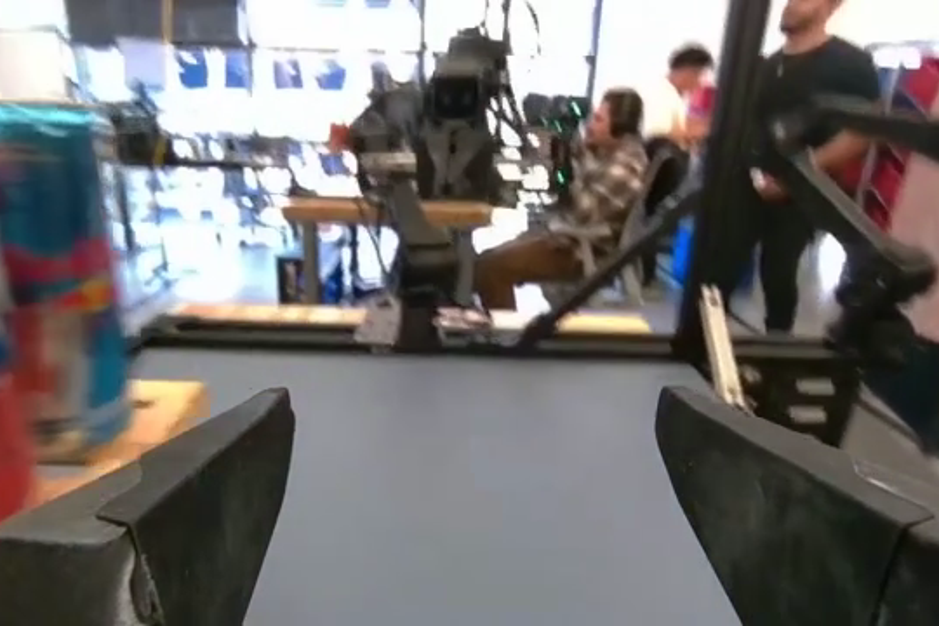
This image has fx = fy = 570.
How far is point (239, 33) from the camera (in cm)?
412.6
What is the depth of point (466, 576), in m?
0.39
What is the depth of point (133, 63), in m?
4.18
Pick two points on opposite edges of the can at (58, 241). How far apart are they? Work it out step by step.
Real span: about 12.9 cm
Edges: (18, 103), (114, 435)
Apparent span = sqrt((114 - 18)^2 + (435 - 103)^2) = 346 px
